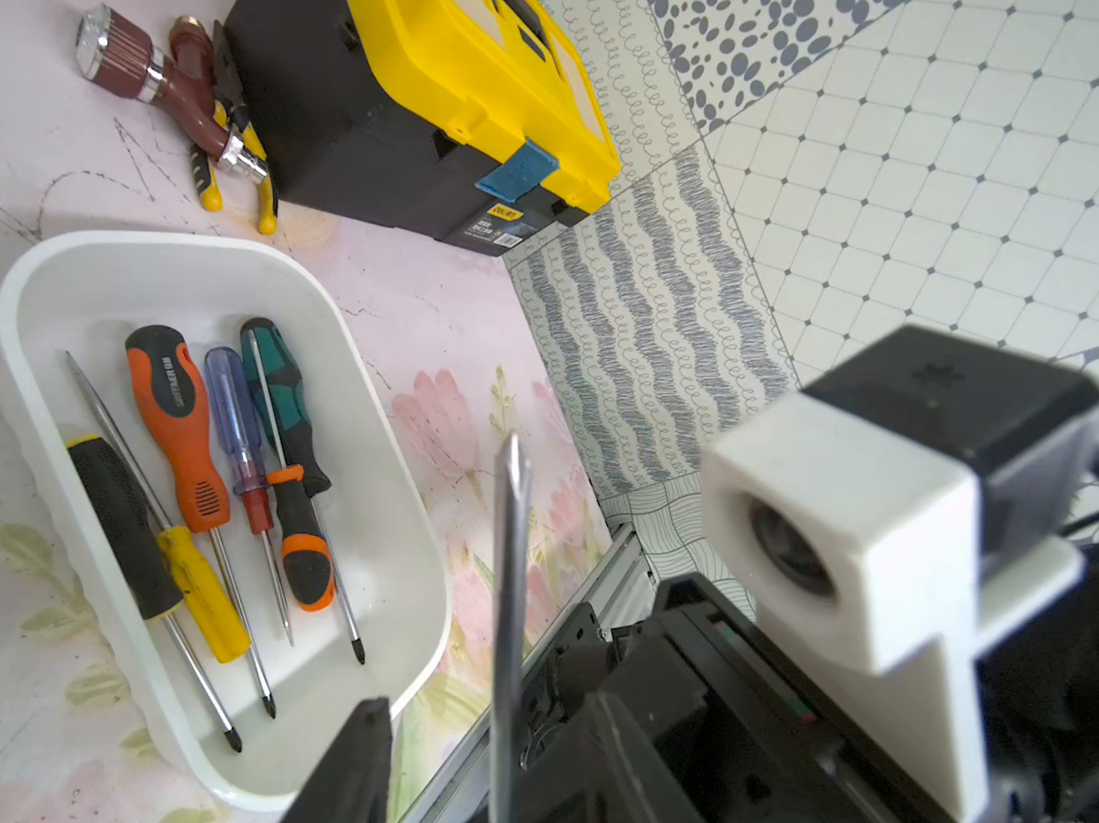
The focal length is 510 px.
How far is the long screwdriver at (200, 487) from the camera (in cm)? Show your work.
Real span ≈ 15.6 cm
Opposite edges: (147, 326), (248, 630)
Span in pixels = sqrt((248 - 147)^2 + (630 - 326)^2) = 320 px
Depth = focal length * real span / span in pixels = 510 * 15.6 / 320 = 24.9 cm
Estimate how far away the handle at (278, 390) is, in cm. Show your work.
Real span ≈ 10.7 cm
Opposite edges: (255, 318), (312, 495)
Span in pixels = sqrt((312 - 255)^2 + (495 - 318)^2) = 186 px
Depth = focal length * real span / span in pixels = 510 * 10.7 / 186 = 29.3 cm
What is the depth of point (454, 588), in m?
0.415
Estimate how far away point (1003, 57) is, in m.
0.464
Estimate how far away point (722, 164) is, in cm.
60.1
